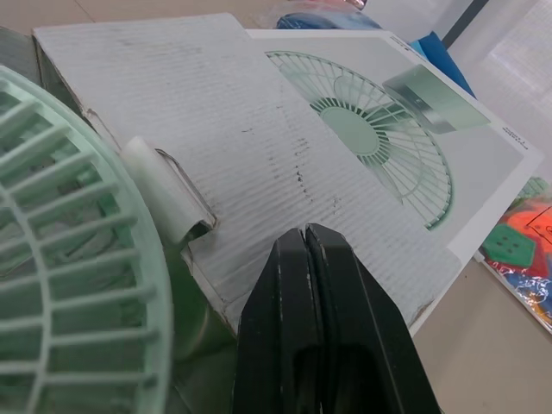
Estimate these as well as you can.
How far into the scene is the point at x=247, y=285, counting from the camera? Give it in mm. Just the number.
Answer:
95
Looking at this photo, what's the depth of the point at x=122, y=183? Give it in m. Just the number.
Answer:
0.08
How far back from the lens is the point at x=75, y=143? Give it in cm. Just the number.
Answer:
9
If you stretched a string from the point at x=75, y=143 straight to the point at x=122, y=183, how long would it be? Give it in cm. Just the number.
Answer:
2
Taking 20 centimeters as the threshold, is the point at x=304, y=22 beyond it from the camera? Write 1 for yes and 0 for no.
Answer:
1
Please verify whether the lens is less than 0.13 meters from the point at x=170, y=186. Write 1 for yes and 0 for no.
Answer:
1
